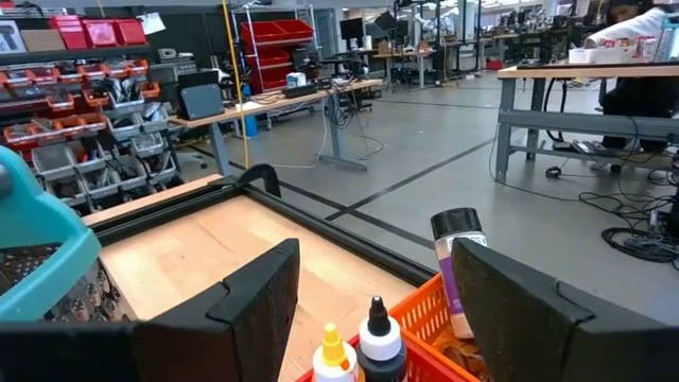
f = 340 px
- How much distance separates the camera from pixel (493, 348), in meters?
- 0.08m.
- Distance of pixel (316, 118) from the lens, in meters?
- 5.24m.
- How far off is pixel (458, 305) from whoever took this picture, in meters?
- 0.29m.
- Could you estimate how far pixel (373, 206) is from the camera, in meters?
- 2.45m.
